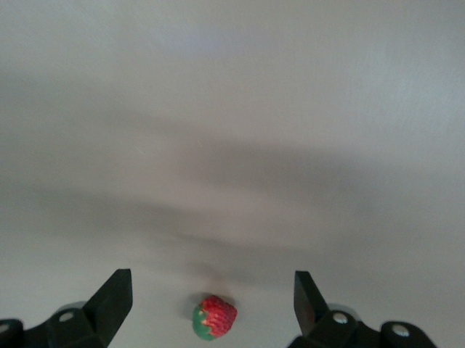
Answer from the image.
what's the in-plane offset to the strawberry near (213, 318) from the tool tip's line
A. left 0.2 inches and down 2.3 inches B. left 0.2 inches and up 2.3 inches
A.
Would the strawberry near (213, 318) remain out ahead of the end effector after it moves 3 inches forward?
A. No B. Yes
A.
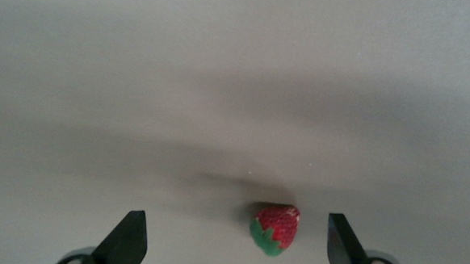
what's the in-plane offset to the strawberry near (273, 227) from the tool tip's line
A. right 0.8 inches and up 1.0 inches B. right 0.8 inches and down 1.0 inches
B.
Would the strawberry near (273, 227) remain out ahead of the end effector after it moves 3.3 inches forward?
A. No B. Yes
A.
